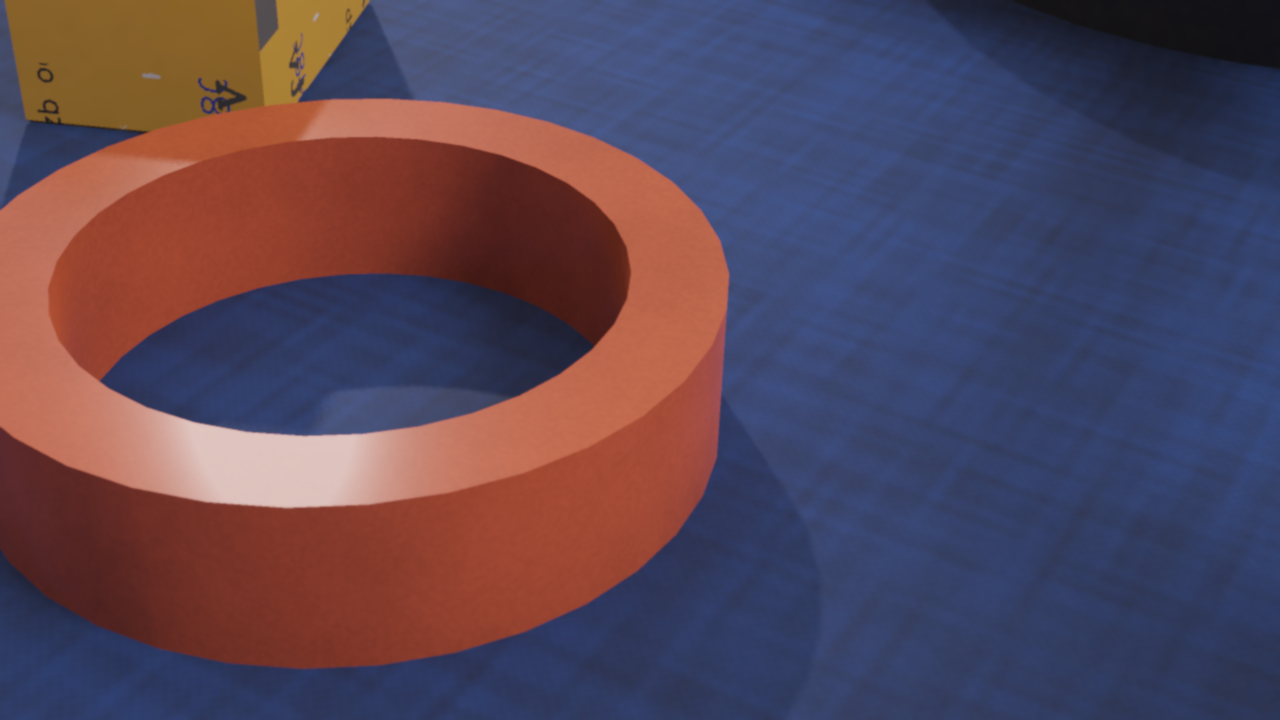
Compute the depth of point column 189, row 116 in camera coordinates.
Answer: 314 mm
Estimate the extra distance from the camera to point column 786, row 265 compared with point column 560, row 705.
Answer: 83 mm
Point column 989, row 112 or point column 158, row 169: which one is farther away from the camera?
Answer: point column 989, row 112
